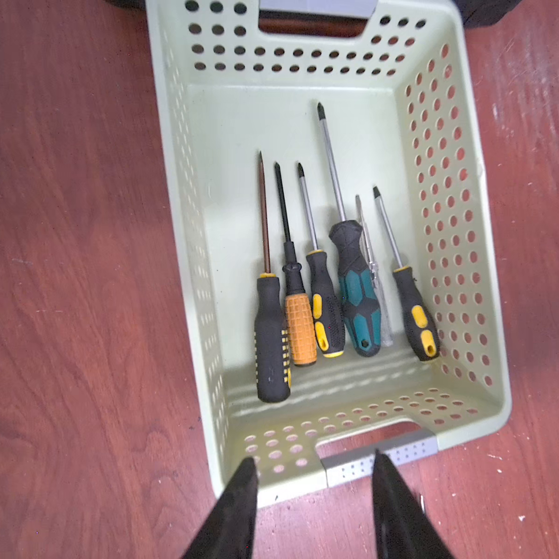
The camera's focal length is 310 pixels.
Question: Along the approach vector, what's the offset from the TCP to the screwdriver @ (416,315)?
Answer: about 176 mm

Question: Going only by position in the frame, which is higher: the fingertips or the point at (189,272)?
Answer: the point at (189,272)

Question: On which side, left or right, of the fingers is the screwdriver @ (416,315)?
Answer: right

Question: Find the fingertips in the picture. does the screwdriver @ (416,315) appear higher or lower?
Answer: higher

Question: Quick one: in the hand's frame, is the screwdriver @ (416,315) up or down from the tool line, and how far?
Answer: down: 59 mm

